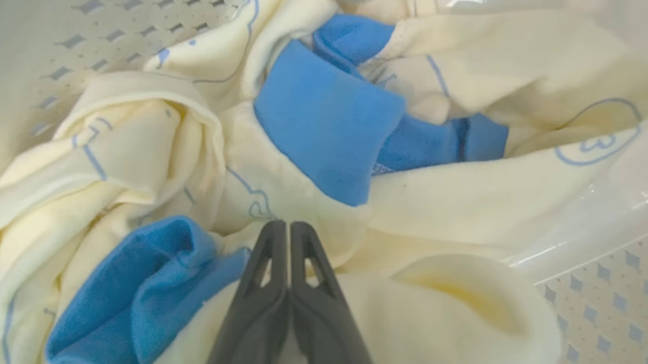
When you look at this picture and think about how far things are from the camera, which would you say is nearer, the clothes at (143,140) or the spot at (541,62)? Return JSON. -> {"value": "clothes at (143,140)"}
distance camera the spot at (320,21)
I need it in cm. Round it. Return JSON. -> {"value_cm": 16}
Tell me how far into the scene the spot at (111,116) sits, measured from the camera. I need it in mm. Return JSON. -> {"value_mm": 136}
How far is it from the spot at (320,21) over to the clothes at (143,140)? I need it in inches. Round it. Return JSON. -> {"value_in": 3}
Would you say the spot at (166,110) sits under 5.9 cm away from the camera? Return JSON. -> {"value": false}
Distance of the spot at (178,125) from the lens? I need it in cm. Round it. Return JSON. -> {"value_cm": 15}
